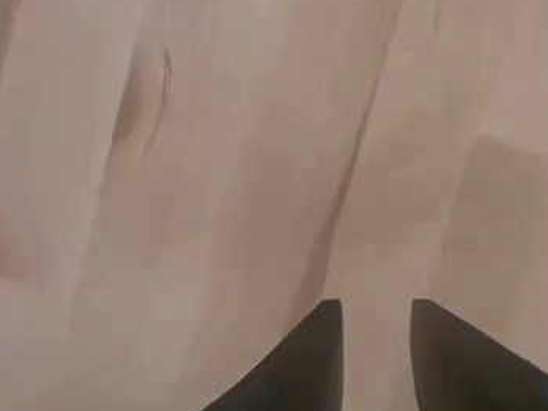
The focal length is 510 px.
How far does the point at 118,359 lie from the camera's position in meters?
0.214

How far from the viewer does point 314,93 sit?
0.204 meters

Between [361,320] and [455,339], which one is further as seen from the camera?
[361,320]

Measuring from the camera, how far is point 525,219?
0.213 m

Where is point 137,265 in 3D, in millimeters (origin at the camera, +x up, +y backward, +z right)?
(-24, -210, -53)

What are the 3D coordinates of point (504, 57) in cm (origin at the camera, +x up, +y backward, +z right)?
(6.2, -20.5, 9.6)

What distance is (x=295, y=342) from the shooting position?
0.080m

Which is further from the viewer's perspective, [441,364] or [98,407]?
[98,407]

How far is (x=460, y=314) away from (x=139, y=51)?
0.560 feet

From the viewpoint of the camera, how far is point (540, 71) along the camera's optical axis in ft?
0.675

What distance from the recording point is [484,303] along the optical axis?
0.710ft

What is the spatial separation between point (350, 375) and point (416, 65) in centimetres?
13.5

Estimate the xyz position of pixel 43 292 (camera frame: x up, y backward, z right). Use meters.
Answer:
(-0.034, -0.210, -0.090)

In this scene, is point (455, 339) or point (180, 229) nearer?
point (455, 339)

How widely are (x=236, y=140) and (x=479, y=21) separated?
0.110 m

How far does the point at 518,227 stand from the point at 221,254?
0.129 metres

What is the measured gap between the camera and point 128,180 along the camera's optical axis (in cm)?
20.6

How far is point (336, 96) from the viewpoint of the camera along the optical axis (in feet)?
0.671

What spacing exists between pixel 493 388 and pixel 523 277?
0.174 m

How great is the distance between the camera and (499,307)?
0.217 m

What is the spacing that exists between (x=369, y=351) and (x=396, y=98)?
109mm
